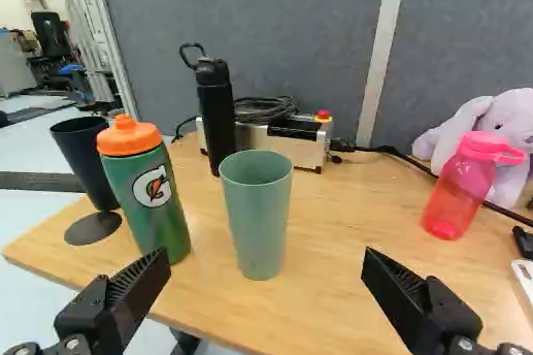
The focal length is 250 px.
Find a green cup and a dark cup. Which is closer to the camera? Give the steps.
Green cup: at (256, 176), depth ~ 33.3 cm
Dark cup: at (75, 134), depth ~ 37.6 cm
Compare the depths: 33.3 < 37.6
Closer to the camera: green cup
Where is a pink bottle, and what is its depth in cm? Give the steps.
Location: (467, 176)
Edge pixels: (426, 230), (502, 138)
Size in pixels = sqrt((502 - 426)**2 + (230 - 138)**2) = 119 px
True size ~ 17.0 cm
Depth = focal length * true size / size in pixels = 250 * 17.0 / 119 = 35.7 cm
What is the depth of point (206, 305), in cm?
31.3
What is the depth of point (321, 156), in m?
0.567
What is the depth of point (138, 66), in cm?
80.4
